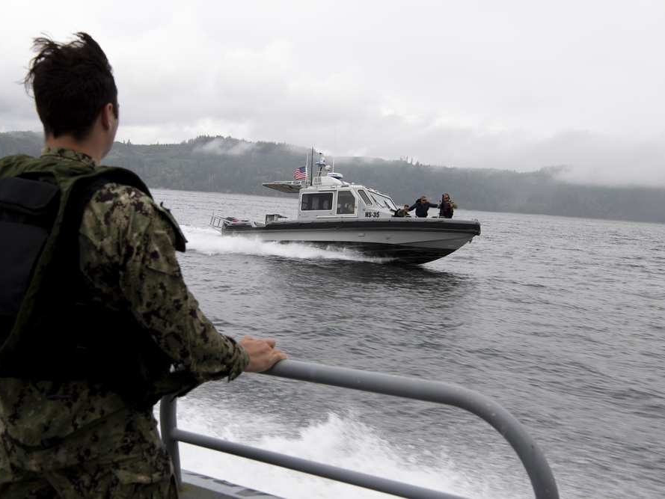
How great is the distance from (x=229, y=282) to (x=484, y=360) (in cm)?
894

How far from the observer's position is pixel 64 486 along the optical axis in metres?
1.35

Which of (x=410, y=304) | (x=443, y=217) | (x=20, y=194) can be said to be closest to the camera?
(x=20, y=194)

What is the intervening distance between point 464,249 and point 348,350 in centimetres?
3107

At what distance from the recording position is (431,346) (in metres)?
10.8

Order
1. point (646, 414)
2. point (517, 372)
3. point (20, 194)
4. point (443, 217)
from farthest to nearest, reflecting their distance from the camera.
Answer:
1. point (443, 217)
2. point (517, 372)
3. point (646, 414)
4. point (20, 194)

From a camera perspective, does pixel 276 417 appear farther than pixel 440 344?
No

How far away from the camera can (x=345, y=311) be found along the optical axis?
13.3 metres

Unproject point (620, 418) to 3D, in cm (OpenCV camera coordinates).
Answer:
(371, 218, 758)

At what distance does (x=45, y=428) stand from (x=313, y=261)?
19386 mm

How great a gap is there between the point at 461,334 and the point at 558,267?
70.2ft

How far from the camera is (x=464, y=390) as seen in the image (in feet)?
4.92

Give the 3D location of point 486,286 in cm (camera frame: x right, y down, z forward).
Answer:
(535, 130, 2034)

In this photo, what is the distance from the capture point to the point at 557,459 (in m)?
6.00

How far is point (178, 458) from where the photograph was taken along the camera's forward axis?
84.8 inches

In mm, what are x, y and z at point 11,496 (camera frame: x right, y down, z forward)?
(-777, 598, 1392)

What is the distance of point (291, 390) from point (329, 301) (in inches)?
286

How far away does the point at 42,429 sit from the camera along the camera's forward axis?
1291 millimetres

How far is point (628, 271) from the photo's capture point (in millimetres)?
32028

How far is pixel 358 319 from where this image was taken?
1258 cm

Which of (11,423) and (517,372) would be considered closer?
(11,423)

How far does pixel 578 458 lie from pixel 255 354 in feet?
18.3

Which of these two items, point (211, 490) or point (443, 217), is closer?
point (211, 490)
